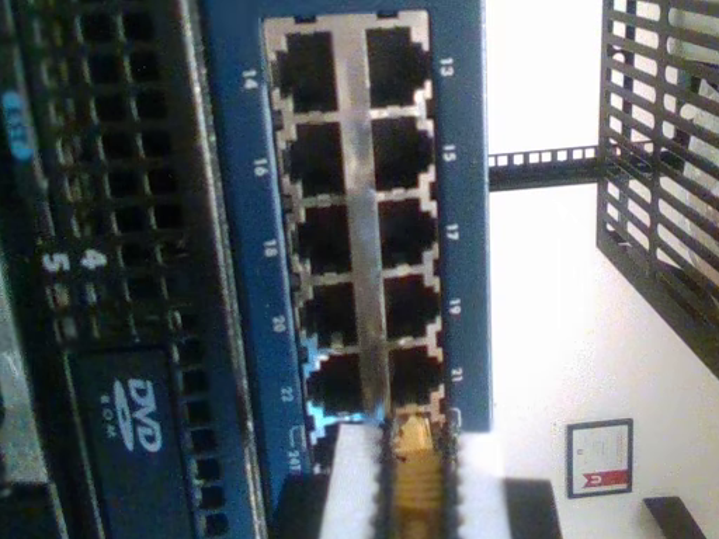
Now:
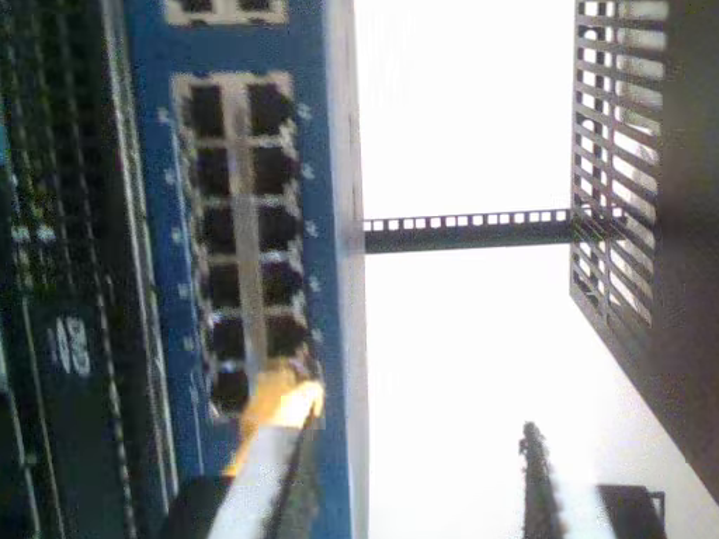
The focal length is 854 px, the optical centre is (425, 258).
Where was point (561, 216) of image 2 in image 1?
[563, 159]
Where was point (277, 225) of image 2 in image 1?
[407, 228]
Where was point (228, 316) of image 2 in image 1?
[339, 354]
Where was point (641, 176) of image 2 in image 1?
[708, 118]
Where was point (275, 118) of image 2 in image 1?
[408, 78]
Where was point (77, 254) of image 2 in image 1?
[140, 287]
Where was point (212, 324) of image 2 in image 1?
[319, 367]
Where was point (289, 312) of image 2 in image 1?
[422, 345]
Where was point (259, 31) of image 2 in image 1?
out of view
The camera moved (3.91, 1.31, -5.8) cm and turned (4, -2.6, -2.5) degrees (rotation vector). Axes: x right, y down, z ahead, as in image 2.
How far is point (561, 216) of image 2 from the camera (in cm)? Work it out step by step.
In image 1: (563, 159)
Lens distortion: small
Corrected for the turn = (563, 159) rotated by (-4, 2.6, 2.5) degrees = (605, 225)
Parallax in x = 605 - 561 = 44 px
Pixels from centre = 605 - 425 = 180 px
Depth = (focal length · move right - pixels from centre · move ahead) / parallax = (854 · 3.91 - 180 · (-5.8)) / 44 = (3339.14 - (-1044)) / 44 = 4383.14 / 44 = 99.6 cm
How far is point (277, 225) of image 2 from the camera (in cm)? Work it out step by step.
In image 1: (407, 228)
Lens distortion: small
Corrected for the turn = (407, 228) rotated by (-4, 2.6, 2.5) degrees = (446, 288)
Parallax in x = 446 - 277 = 169 px
Pixels from centre = 446 - 425 = 21 px
Depth = (focal length · move right - pixels from centre · move ahead) / parallax = (854 · 3.91 - 21 · (-5.8)) / 169 = (3339.14 - (-121.8)) / 169 = 3460.94 / 169 = 20.5 cm
